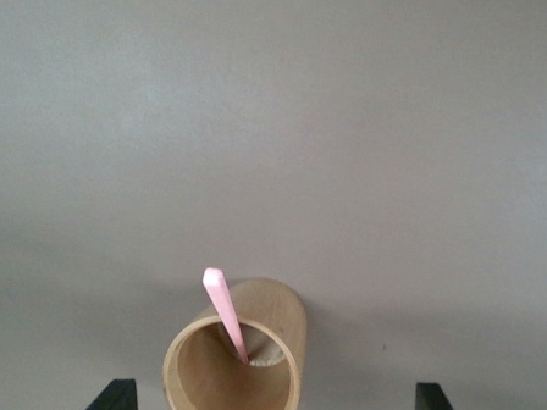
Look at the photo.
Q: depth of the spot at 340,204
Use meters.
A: ~0.393 meters
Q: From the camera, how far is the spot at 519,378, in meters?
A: ~0.382 meters
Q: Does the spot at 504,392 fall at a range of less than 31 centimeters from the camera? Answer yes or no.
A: no
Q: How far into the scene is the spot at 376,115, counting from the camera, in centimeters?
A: ~38.7 centimeters
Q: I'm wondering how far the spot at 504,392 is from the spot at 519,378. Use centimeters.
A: ~1.7 centimeters
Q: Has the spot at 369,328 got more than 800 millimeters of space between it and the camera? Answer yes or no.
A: no
